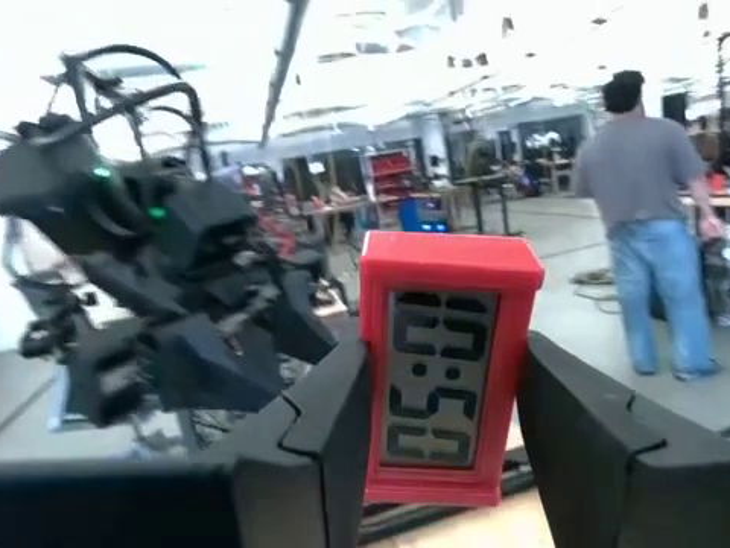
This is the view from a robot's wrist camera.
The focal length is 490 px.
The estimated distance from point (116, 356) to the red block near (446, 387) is 23.3 centimeters.
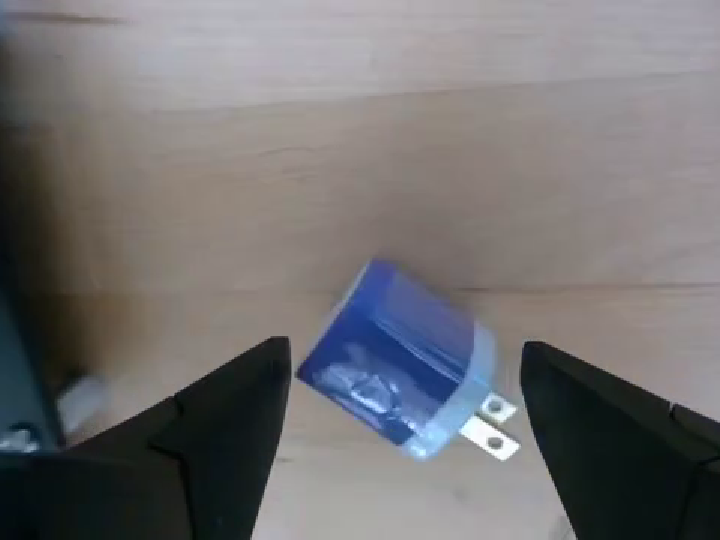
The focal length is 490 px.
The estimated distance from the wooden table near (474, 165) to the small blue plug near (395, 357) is 4.9 centimeters.
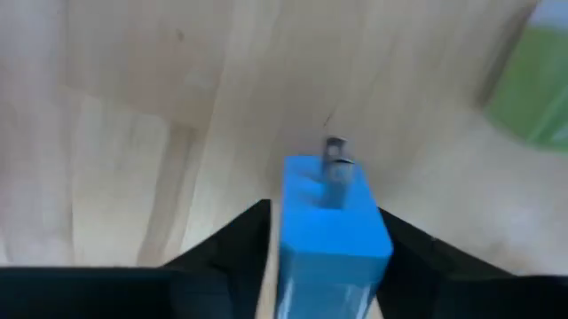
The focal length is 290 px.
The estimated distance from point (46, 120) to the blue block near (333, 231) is 10.5 centimeters.
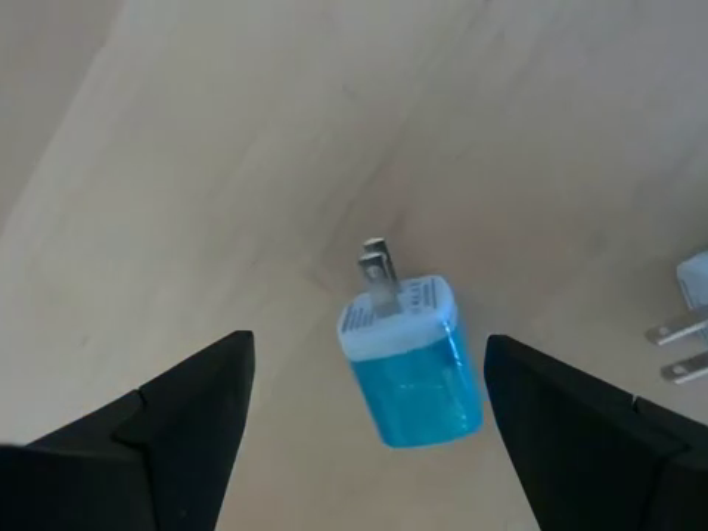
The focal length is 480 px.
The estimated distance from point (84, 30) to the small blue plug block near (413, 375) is 12.4 centimeters.
